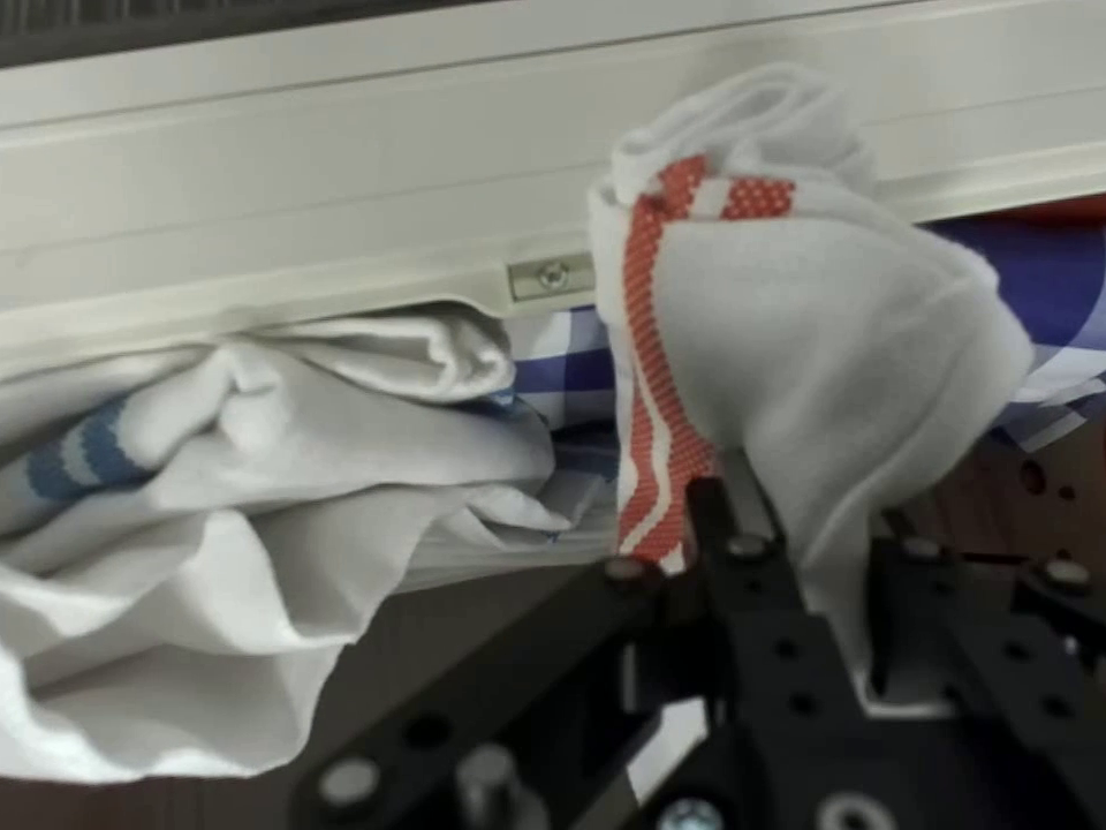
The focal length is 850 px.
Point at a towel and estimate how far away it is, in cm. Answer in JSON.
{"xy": [169, 505], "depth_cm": 18.1}
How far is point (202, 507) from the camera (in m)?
0.19
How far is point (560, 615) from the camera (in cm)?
11.0
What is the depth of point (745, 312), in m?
0.15
